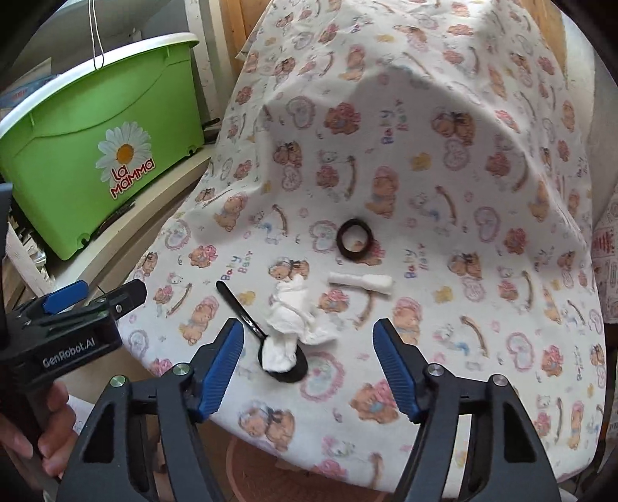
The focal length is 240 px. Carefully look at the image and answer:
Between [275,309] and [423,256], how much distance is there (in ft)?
0.46

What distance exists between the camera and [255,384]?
143 millimetres

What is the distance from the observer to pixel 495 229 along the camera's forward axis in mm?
176

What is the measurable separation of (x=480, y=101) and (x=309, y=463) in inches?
11.74

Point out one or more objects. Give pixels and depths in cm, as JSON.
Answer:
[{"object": "black spoon", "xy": [293, 373], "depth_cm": 14.5}, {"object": "bear-print cloth", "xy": [443, 161], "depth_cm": 16.4}]

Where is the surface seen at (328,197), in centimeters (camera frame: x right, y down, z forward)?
(2.0, -6.2, 22.8)

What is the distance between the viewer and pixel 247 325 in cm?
17.5

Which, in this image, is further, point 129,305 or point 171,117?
point 171,117

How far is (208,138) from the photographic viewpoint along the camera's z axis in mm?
453

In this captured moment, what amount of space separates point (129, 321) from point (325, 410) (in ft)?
0.66

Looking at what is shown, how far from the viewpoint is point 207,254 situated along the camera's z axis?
0.779ft

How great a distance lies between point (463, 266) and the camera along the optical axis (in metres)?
0.19

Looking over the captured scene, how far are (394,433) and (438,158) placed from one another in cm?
20.7

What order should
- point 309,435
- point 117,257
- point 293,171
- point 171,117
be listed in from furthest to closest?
point 171,117 > point 117,257 > point 293,171 > point 309,435

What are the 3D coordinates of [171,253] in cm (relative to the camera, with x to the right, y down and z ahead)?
(-14.8, -0.7, 22.7)

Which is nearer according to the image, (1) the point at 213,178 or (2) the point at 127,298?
(2) the point at 127,298

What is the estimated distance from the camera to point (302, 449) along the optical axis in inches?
4.32

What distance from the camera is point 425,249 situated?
202 millimetres
